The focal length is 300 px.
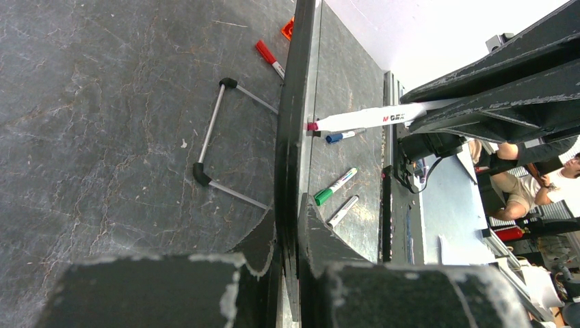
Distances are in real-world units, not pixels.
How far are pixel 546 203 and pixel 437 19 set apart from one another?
362.9cm

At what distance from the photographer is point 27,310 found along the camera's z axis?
188 millimetres

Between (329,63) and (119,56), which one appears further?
(329,63)

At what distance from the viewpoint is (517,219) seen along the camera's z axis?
142.18 inches

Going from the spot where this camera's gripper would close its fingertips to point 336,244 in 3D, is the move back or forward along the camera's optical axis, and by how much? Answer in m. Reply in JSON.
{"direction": "back", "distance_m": 0.063}

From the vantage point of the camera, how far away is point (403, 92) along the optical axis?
0.90 m

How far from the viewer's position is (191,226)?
0.928ft

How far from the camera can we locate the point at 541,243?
3.48 meters

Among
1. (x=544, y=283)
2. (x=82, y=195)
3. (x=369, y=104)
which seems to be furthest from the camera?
(x=544, y=283)

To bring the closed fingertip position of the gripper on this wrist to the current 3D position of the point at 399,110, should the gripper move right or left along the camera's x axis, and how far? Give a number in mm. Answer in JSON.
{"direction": "right", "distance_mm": 58}

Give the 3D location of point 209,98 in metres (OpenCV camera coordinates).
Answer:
(-0.103, -0.082, 0.357)

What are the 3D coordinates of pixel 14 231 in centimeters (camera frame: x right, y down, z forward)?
(-18.8, 4.4, 19.7)

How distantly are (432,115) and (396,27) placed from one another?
0.74 m

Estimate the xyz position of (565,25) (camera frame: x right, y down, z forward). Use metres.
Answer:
(0.130, -0.067, 0.142)

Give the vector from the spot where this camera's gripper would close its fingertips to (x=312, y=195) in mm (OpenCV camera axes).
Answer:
(28, 25, 276)

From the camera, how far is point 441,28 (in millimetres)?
769

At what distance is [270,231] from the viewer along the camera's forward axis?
0.322 feet

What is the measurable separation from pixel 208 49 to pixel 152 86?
0.11 m

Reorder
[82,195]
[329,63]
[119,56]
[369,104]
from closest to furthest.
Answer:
[82,195] < [119,56] < [329,63] < [369,104]

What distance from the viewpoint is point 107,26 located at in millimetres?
297

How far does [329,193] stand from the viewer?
44.0 cm

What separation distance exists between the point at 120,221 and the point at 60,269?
5.0cm

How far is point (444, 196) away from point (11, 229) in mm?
861

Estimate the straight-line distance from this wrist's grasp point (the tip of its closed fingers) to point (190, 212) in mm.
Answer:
173

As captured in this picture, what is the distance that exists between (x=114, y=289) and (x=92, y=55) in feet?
1.04

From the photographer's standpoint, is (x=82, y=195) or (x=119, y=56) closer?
(x=82, y=195)

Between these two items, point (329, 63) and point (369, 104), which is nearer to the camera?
point (329, 63)
